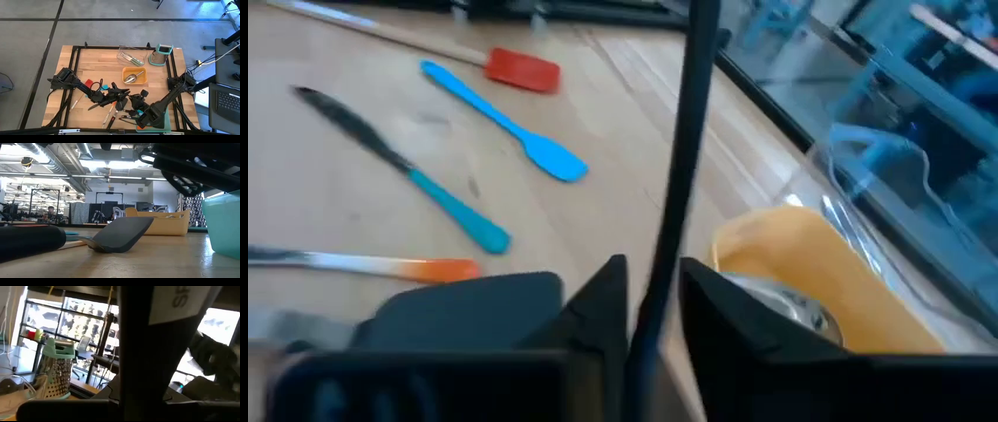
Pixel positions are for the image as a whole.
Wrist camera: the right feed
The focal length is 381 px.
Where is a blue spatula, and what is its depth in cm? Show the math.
Location: (506, 124)
Edge pixels: (423, 61), (580, 179)
Size in pixels = √((580 - 423)² + (179 - 61)²) = 196 px
True size ≈ 20.9 cm
Depth = focal length × true size / size in pixels = 381 × 20.9 / 196 = 40.6 cm
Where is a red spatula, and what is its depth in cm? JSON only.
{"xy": [524, 70], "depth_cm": 44.6}
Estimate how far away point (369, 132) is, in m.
0.32
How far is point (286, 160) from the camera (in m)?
0.28
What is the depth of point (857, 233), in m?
0.48
